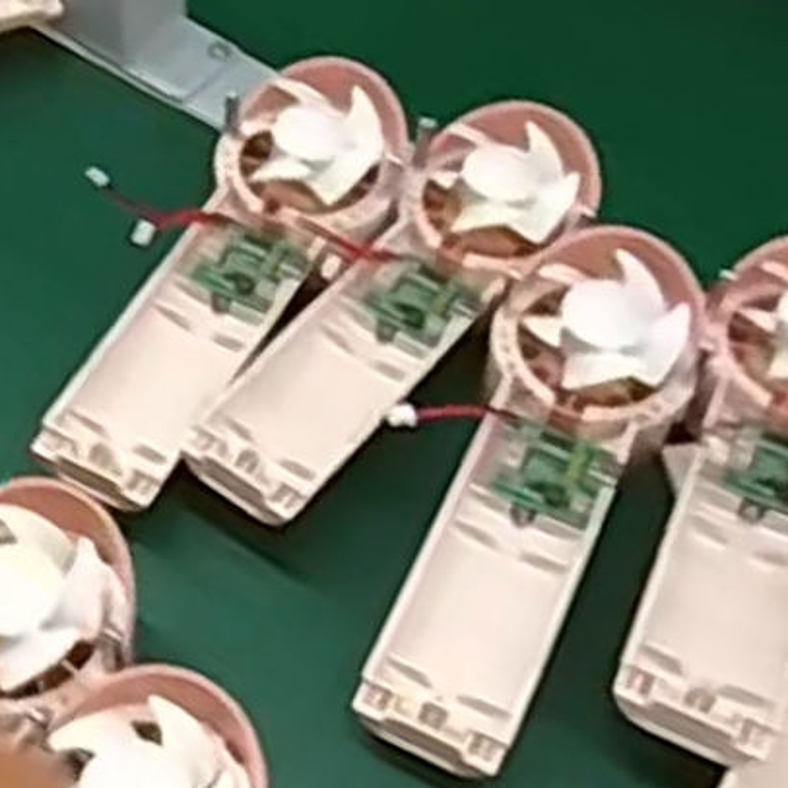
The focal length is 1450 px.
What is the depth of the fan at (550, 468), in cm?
42.4
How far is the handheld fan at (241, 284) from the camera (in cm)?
47.1
